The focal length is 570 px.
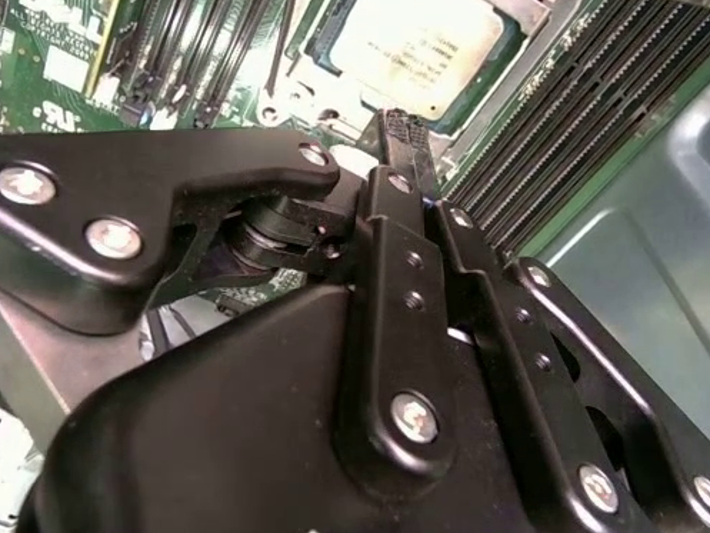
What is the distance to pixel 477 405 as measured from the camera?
0.286 feet

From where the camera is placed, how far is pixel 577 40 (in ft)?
0.57

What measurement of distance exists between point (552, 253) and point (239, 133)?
151mm

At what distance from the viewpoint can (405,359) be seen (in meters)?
0.08

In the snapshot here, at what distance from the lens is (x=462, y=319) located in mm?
109

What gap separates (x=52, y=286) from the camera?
68 mm

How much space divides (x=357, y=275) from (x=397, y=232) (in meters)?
0.01

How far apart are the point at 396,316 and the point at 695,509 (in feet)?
0.18

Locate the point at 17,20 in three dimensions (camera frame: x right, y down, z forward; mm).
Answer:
(-108, -79, 178)

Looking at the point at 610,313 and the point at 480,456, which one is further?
the point at 610,313

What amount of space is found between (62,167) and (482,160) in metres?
0.15

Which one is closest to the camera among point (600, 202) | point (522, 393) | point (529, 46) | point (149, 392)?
point (149, 392)

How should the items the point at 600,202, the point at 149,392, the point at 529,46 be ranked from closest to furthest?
the point at 149,392, the point at 529,46, the point at 600,202

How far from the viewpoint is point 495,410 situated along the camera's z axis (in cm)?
8.8

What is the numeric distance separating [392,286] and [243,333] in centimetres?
2.5

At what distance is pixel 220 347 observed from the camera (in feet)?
0.23

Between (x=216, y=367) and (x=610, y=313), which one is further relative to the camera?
(x=610, y=313)

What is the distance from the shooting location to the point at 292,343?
0.08 m

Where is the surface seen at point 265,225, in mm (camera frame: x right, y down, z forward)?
(-18, -8, 114)

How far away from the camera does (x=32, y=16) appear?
177 millimetres

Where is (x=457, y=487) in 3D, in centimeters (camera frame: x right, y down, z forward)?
(1.3, 2.8, 7.2)

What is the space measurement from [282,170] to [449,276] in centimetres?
3.9

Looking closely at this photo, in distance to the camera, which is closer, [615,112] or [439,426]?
[439,426]
